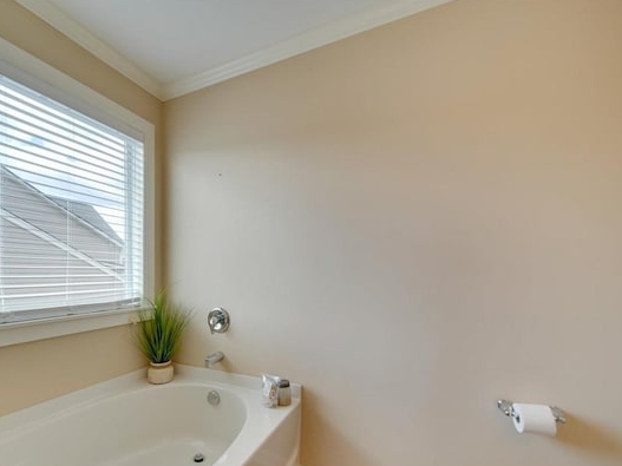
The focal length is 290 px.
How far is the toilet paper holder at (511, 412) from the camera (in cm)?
121.0
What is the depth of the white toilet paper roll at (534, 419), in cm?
113.2
